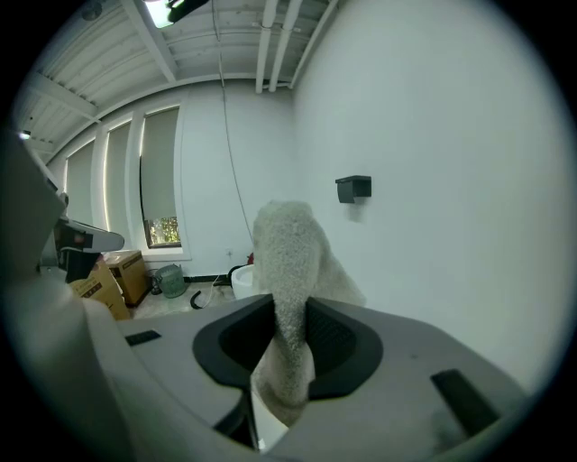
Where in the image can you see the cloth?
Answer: (289, 257)
